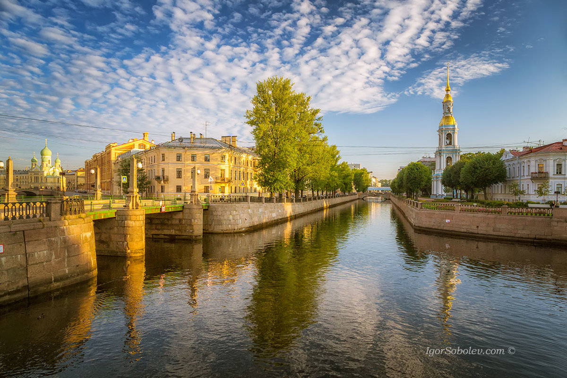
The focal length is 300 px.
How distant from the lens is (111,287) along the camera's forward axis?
17.1 meters

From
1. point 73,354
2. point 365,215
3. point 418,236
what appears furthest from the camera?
point 365,215

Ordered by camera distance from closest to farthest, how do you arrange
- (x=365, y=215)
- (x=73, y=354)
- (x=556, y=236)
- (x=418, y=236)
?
(x=73, y=354) → (x=556, y=236) → (x=418, y=236) → (x=365, y=215)

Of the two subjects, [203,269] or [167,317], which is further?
[203,269]

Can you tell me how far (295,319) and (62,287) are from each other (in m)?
12.4

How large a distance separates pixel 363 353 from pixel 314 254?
633 inches

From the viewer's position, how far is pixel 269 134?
46.0 meters

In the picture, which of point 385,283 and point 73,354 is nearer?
point 73,354

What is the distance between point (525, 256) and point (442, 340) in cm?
2000

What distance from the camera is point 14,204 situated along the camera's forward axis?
48.1ft

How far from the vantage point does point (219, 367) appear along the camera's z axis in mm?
9766

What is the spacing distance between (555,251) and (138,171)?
7055 centimetres

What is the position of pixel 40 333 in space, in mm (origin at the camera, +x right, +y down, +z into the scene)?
(-9370, 5593, 11719)

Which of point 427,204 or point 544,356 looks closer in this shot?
point 544,356

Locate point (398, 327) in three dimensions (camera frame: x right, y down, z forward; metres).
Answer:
(4.73, 5.71, 12.48)

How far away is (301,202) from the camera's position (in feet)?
200

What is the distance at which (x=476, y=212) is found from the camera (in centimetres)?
3478

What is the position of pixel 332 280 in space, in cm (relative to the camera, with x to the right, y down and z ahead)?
(306, 573, 1902)

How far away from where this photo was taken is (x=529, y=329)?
41.3 ft

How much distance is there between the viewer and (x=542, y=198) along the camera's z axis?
51938 mm

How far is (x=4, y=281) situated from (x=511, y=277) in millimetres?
27986

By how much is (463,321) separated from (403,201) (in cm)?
5871

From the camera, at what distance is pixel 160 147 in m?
58.1
